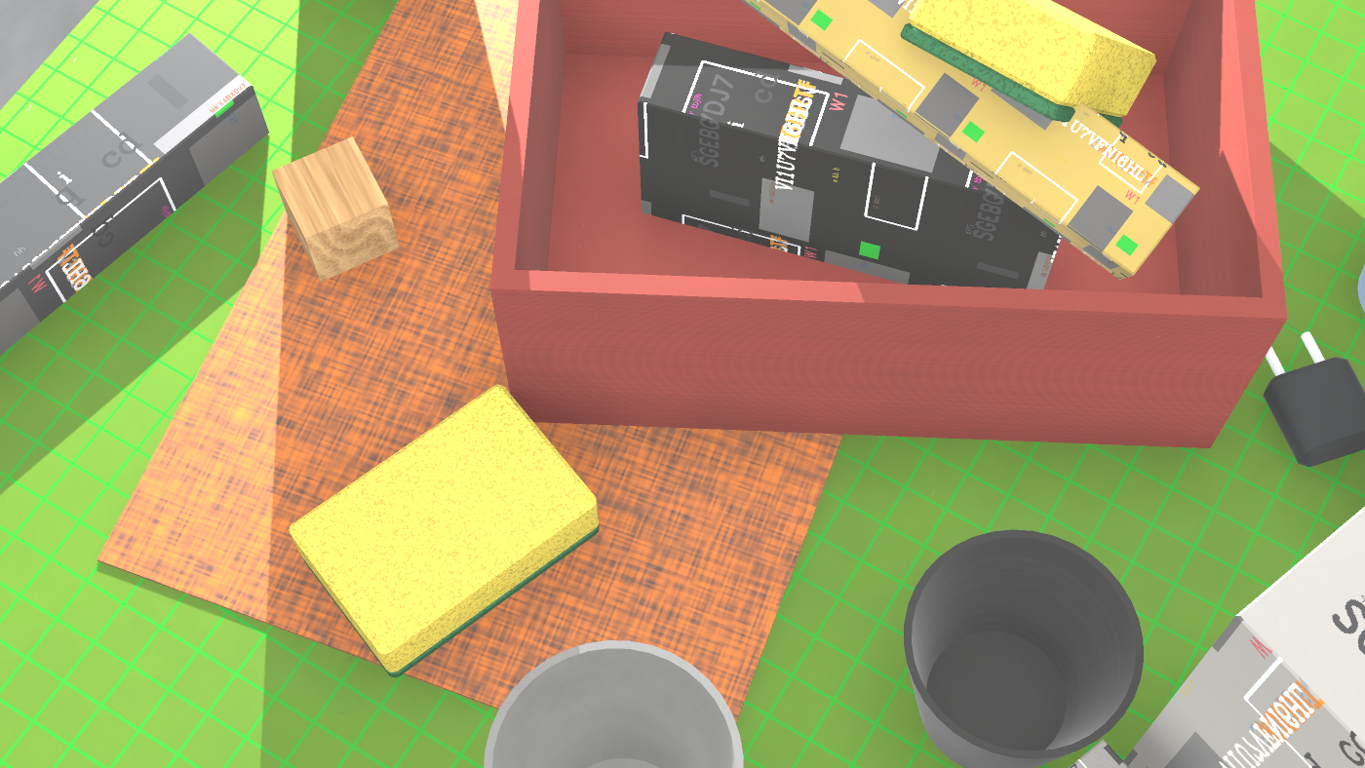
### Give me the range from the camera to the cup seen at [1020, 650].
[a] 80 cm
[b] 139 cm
a

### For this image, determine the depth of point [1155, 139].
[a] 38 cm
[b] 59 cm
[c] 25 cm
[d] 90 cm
d

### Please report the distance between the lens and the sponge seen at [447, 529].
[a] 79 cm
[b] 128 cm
a

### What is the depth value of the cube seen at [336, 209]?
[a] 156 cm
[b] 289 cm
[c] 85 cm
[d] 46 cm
c

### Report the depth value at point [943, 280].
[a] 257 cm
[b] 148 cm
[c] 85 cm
c

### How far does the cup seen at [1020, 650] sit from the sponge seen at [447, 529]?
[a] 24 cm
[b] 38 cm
a

